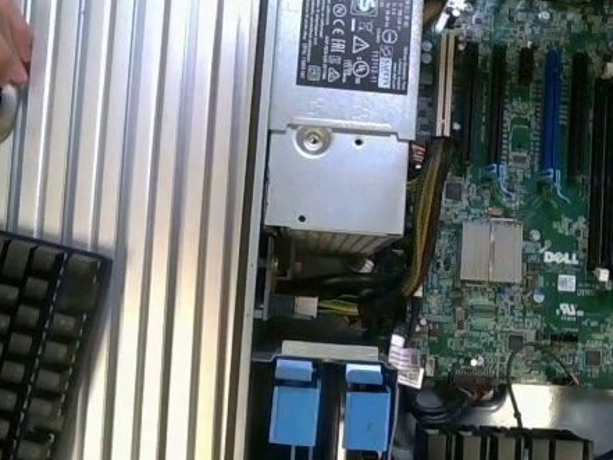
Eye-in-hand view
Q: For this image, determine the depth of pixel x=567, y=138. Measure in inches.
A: Roughly 15.5 inches from the viewpoint.
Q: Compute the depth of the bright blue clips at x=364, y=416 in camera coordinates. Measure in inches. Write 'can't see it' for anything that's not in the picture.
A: Looks like 9.4 inches.
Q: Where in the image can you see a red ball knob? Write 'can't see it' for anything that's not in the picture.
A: can't see it
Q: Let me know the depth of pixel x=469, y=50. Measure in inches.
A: Pixel x=469, y=50 sits about 15.6 inches away.
